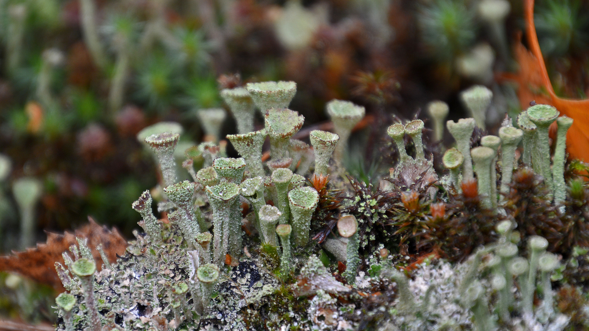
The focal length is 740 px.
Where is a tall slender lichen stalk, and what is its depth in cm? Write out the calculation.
Pixel: (560, 158)
Opposite edges: (558, 203), (563, 116)
Apparent span = sqrt((563 - 558)^2 + (203 - 116)^2) = 87 px
Actual span: about 1.7 cm
Depth = focal length * actual span / apparent span = 740 * 1.7 / 87 = 14.5 cm
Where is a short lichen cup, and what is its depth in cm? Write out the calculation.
Pixel: (225, 220)
Opposite edges: (222, 263), (223, 181)
Apparent span = sqrt((223 - 222)^2 + (263 - 181)^2) = 82 px
Actual span: about 1.6 cm
Depth = focal length * actual span / apparent span = 740 * 1.6 / 82 = 14.4 cm
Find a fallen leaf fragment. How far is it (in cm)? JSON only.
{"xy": [52, 253], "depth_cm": 16.4}
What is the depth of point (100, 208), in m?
0.222
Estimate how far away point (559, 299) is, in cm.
13.3
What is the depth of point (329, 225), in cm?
14.6
